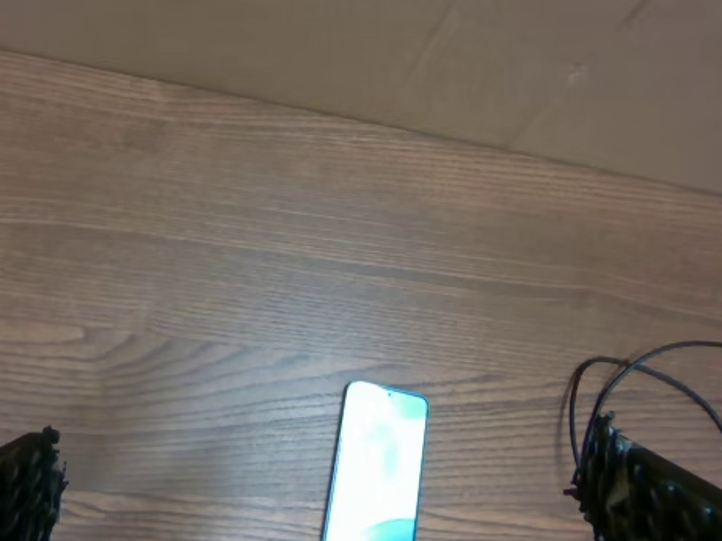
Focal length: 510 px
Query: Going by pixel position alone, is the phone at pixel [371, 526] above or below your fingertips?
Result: Below
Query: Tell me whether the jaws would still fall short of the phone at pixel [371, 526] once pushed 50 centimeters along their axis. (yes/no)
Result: No
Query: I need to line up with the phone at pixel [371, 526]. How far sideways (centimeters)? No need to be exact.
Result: 5 centimeters to the right
